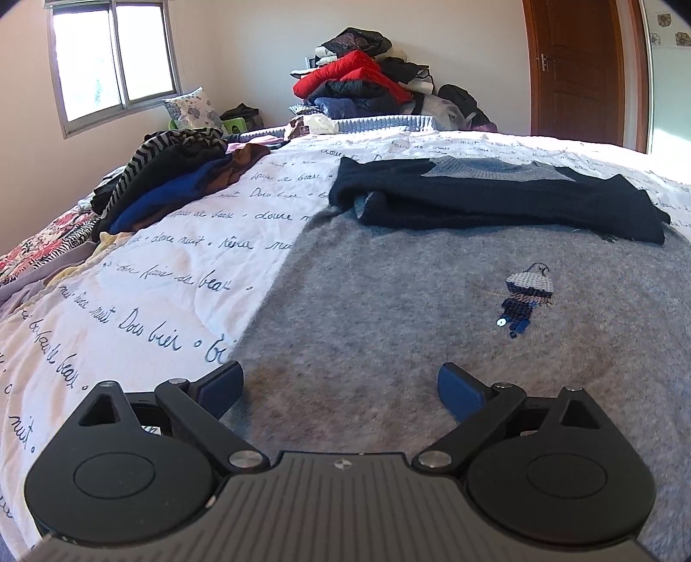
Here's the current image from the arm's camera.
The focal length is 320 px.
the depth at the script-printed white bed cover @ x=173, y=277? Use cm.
The script-printed white bed cover @ x=173, y=277 sits about 27.3 centimetres away.
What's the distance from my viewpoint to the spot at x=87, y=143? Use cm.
Close to 139.0 centimetres.
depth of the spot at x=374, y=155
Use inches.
Its depth is about 19.4 inches.
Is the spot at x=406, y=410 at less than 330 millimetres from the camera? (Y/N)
Y.
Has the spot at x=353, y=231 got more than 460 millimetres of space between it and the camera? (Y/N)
N.
